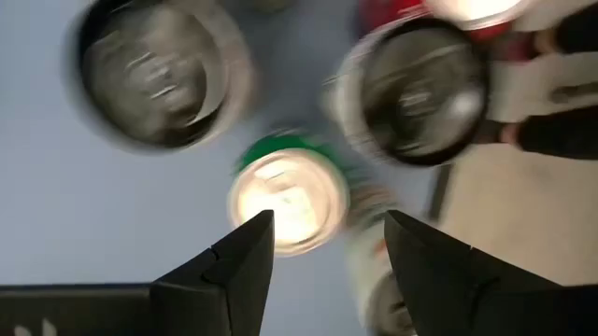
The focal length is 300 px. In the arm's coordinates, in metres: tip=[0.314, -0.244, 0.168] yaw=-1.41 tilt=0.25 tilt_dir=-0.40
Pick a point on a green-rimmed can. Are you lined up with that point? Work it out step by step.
Green-rimmed can: at (287, 194)
Going straight down, the gripper lands at: (309, 195)
Offset right in the picture ≈ -0.011 m
Offset up in the picture ≈ 0.000 m
Picture right, in the arm's axes = (cos(yaw), sin(yaw)) = (cos(-1.41), sin(-1.41)) = (0.160, -0.987)
Picture up, in the arm's axes = (-sin(yaw), cos(yaw)) = (0.987, 0.160)
Move = offset right * picture right + offset up * picture up = -0.011 * (0.160, -0.987) + 0.000 * (0.987, 0.160) = (-0.002, 0.011) m
Goal = tip + move = (0.314, -0.244) + (-0.002, 0.011) = (0.312, -0.233) m
Distance to move = sqrt((-0.002)^2 + 0.011^2) = 0.011 m
Lined up (within 0.02 m)? 0.011 < 0.02, so yes
